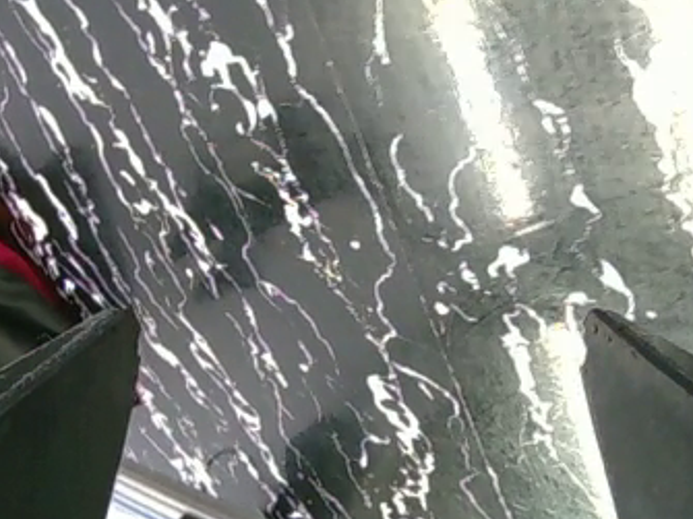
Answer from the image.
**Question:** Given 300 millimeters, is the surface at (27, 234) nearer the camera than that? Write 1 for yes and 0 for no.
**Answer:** 0

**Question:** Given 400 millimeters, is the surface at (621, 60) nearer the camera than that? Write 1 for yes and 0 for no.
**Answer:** 1

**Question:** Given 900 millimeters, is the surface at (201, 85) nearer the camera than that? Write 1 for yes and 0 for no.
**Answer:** 1

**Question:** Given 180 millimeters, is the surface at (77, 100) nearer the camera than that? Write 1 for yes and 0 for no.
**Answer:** 0

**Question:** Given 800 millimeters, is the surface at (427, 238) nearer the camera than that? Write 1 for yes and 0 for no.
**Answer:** 1

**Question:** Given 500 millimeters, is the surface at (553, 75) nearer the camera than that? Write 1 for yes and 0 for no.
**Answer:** 1

